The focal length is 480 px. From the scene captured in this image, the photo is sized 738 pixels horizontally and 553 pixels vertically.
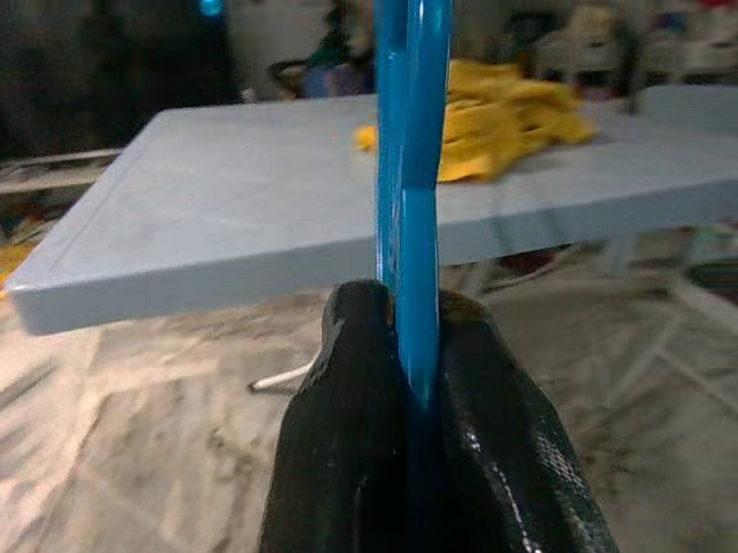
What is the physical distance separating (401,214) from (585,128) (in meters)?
0.574

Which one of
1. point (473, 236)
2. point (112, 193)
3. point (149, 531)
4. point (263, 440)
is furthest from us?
point (263, 440)

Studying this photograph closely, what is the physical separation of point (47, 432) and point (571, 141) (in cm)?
129.0

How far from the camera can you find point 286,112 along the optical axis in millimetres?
874

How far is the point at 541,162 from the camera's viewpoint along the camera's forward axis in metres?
0.516

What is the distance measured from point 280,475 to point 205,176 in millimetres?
535

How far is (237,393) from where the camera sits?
1.228 meters

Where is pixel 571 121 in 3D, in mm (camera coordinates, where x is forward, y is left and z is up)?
(560, -241, 185)

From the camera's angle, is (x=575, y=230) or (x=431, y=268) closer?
(x=431, y=268)

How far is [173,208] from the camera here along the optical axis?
1.480 feet

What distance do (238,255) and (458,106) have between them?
0.271 metres

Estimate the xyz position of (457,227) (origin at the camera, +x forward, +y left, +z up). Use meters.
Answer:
(0.388, -0.073, 0.041)

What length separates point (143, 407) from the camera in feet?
3.947

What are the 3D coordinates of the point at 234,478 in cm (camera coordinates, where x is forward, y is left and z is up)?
(101.0, 28.7, -42.9)

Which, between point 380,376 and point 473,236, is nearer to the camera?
point 380,376

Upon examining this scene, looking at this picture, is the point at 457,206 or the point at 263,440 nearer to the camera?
the point at 457,206

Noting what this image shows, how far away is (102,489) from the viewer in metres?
1.002

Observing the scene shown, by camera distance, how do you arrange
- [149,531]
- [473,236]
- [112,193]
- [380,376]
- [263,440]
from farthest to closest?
[263,440] > [149,531] > [112,193] > [473,236] > [380,376]

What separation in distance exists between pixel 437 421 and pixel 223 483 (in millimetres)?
1066

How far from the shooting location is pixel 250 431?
1118 mm

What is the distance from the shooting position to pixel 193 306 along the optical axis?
368 mm

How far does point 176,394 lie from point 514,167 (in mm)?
1070

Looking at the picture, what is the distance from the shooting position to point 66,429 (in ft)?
3.781
